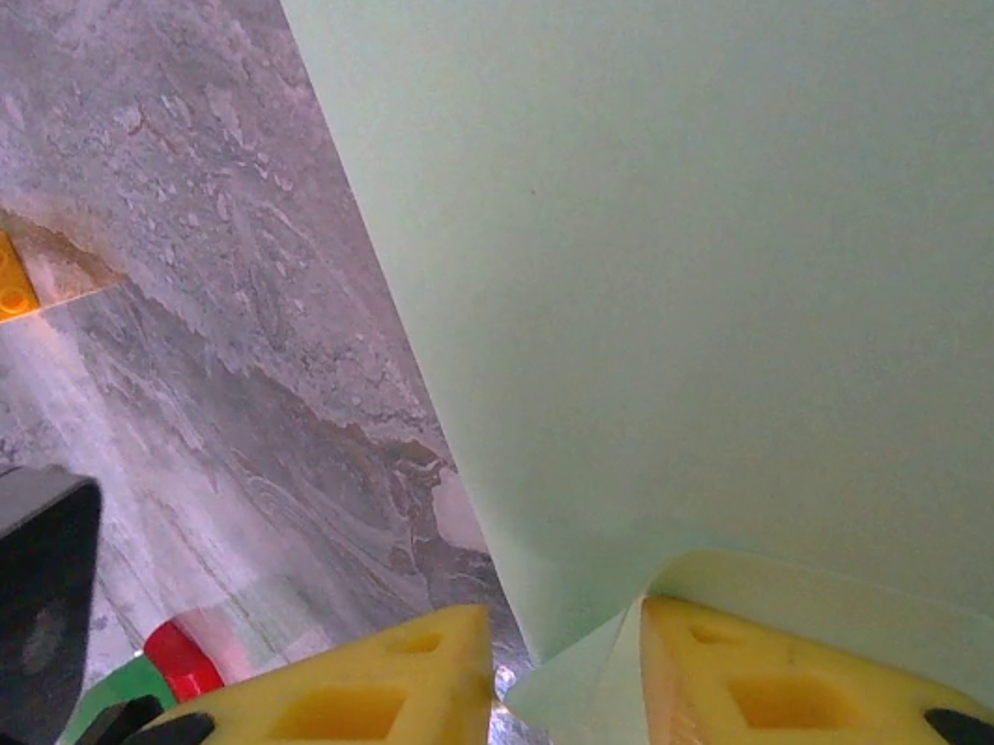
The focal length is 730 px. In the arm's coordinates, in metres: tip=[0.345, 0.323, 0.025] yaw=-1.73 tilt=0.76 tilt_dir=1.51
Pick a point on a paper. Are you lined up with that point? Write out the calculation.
Paper: pixel (761, 217)
Spot straight below the gripper: (609, 601)
Offset right in the image ≈ 0.016 m
Offset up in the image ≈ 0.057 m
Image right, in the arm's axes = (cos(yaw), sin(yaw)) = (cos(-1.73), sin(-1.73)) = (-0.159, -0.987)
Image up, in the arm's axes = (-sin(yaw), cos(yaw)) = (0.987, -0.159)
Move = offset right × image right + offset up × image up = 0.016 × (-0.159, -0.987) + 0.057 × (0.987, -0.159) = (0.054, -0.025) m
Target = tip + move = (0.345, 0.323) + (0.054, -0.025) = (0.399, 0.298) m
Distance to move = √(0.054² + (-0.025)²) = 0.060 m
Lined up (within 0.02 m)? 0.060 ≥ 0.02, so no
